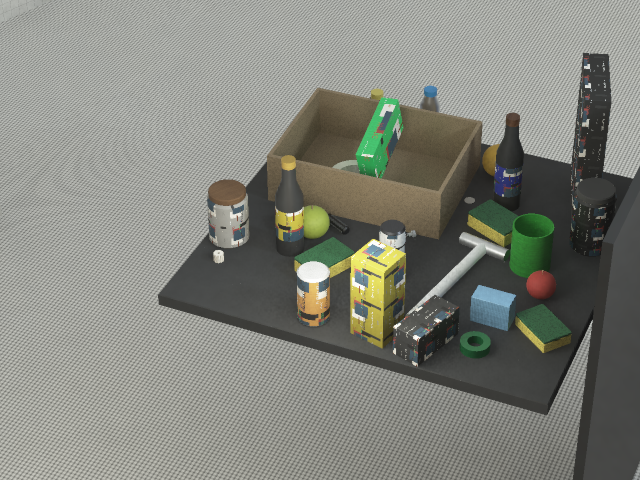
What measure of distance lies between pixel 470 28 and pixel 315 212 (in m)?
2.35

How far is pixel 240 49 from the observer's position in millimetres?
5575

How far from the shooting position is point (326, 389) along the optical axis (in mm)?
4213

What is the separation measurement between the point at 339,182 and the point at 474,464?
0.89 m

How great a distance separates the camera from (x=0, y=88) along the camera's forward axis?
5.38 meters

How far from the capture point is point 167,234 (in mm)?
4744

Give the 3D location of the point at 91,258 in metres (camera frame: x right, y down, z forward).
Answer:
(-0.652, 0.053, 4.656)

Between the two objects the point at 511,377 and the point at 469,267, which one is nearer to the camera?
the point at 511,377

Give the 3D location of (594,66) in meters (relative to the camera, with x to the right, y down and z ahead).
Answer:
(0.583, -0.368, 3.463)

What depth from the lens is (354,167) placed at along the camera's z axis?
3.66 metres

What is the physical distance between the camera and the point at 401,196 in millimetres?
3489

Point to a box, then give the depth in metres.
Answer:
(426,330), 3.171 metres

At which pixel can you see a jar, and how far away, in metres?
(592,215), 3.396 metres

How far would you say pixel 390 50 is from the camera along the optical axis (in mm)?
5563

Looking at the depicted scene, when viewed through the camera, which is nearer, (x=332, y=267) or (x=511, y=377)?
(x=511, y=377)

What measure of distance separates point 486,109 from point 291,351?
132.8 cm

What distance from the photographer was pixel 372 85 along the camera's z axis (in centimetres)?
538.6

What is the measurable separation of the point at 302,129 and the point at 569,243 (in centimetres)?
67.1

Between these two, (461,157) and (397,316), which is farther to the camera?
(461,157)
